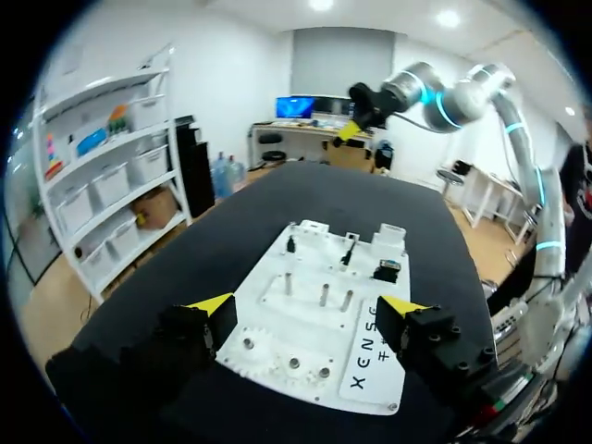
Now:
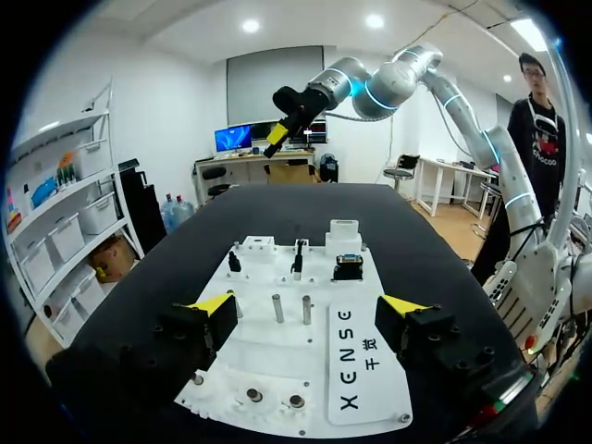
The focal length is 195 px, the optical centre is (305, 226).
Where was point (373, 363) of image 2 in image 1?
[384, 356]
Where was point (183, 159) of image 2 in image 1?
[240, 120]
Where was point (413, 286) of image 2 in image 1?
[434, 301]
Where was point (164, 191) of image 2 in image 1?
[217, 148]
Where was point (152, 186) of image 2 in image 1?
[205, 143]
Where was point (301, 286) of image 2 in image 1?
[344, 276]
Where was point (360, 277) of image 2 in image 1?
[394, 281]
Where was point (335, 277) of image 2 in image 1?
[374, 276]
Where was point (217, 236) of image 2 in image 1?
[273, 213]
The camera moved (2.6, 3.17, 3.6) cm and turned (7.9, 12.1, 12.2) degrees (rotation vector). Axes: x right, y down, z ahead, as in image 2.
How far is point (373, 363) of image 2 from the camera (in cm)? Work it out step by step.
Match in image 1: (384, 356)
Lens distortion: too large to triangulate
Estimated depth ≈ 14.3 cm
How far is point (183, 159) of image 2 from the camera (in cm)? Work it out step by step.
Match in image 1: (240, 120)
Lens distortion: too large to triangulate
Estimated depth ≈ 210.3 cm
